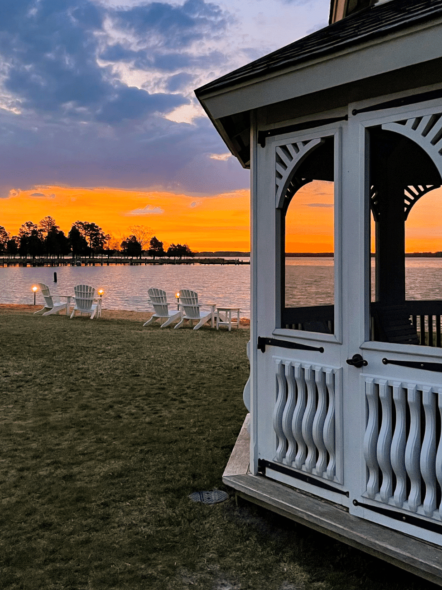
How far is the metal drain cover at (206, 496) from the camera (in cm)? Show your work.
Opposite edges: (190, 500), (228, 494)
Physical span: about 32.1 cm
Span in the image = sqrt((228 - 190)^2 + (500 - 494)^2) = 38 px
Focal length: about 550 px
Distance = focal length * physical span / span in the image = 550 * 32.1 / 38 = 464.6 cm
